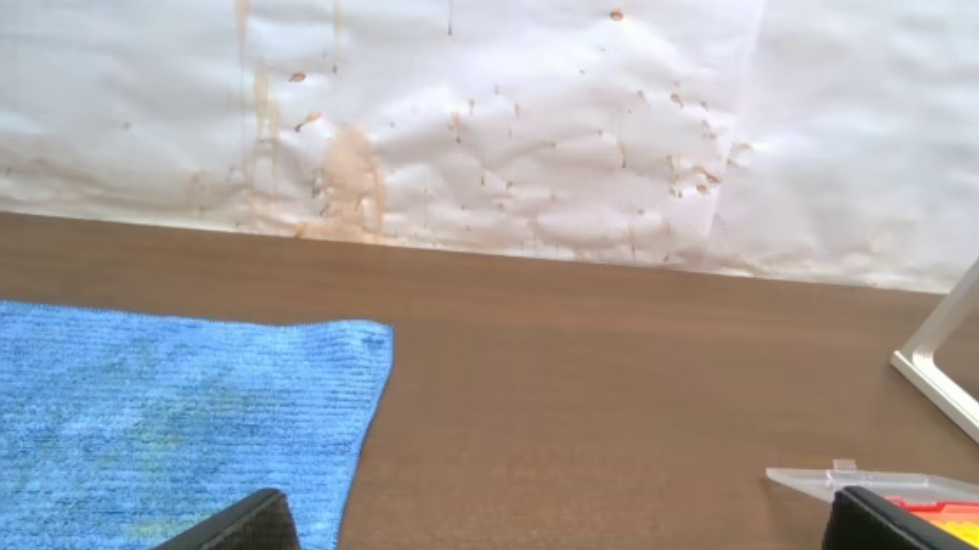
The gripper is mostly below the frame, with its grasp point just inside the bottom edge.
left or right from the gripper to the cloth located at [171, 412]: left
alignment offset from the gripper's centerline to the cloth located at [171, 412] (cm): left: 24.2; down: 13.1
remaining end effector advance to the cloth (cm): 19.4
